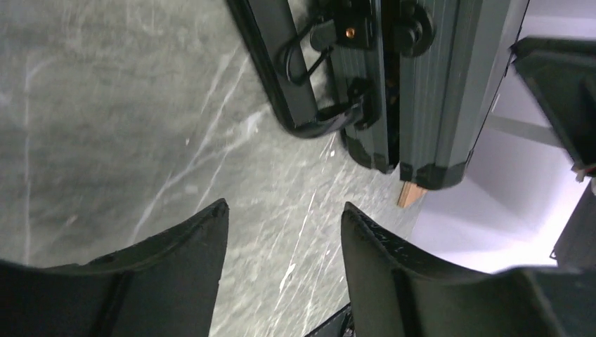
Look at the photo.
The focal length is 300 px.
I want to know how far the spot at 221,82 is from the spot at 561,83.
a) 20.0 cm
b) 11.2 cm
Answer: a
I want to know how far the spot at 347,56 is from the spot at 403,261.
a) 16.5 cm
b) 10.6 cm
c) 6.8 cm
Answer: a
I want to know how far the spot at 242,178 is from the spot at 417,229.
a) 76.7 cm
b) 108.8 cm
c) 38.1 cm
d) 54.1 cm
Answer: a
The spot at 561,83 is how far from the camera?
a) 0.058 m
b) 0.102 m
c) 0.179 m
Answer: c
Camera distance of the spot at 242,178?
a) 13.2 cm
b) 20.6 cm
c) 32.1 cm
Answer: b
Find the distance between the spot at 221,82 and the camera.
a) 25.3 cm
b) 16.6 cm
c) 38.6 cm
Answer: b
